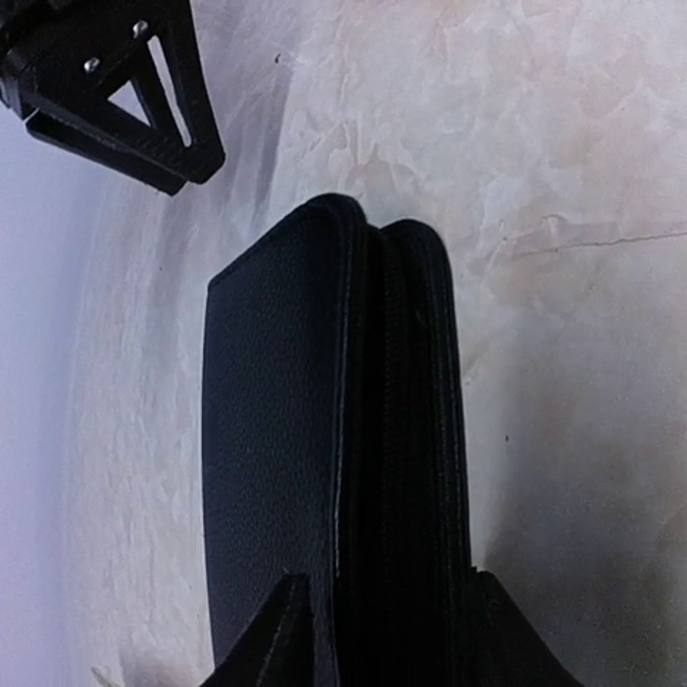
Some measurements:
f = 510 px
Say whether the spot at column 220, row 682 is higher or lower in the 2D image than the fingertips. lower
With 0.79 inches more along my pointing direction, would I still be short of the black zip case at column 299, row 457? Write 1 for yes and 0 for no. 1
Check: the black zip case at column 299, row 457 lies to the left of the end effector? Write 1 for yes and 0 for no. 1
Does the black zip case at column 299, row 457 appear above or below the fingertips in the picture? above
